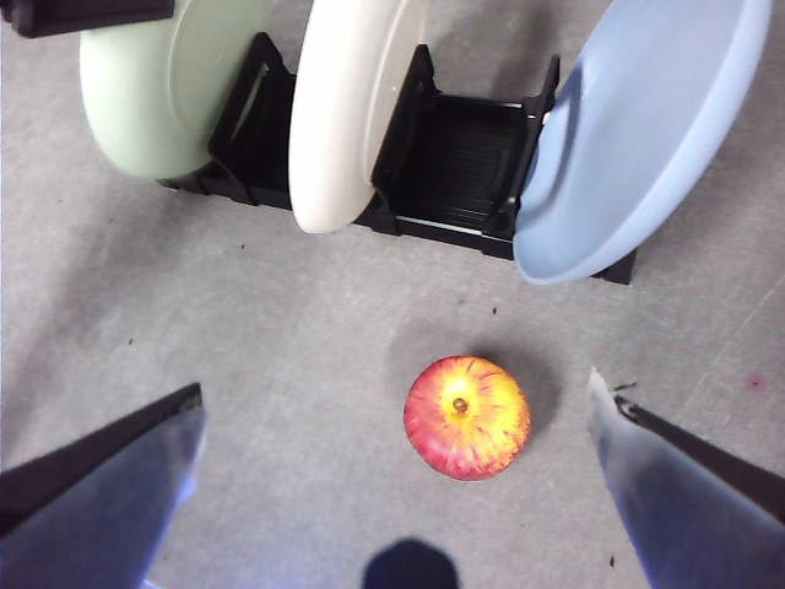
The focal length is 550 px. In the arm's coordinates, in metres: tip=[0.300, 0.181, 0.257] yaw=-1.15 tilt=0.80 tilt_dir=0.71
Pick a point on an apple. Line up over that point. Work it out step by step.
Apple: at (466, 416)
Going straight down, the gripper lands at: (501, 473)
Error right in the image ~ -0.011 m
Error up in the image ~ 0.026 m
Image right, in the arm's axes = (cos(yaw), sin(yaw)) = (cos(-1.15), sin(-1.15)) = (0.408, -0.913)
Image up, in the arm's axes = (-sin(yaw), cos(yaw)) = (0.913, 0.408)
Move = error right * image right + error up * image up = -0.011 * (0.408, -0.913) + 0.026 * (0.913, 0.408) = (0.019, 0.021) m
Goal = tip + move = (0.300, 0.181) + (0.019, 0.021) = (0.319, 0.202) m
Distance to move = sqrt(0.019**2 + 0.021**2) = 0.028 m
Lined up to begin with (within 0.02 m)? 0.028 >= 0.02, so no
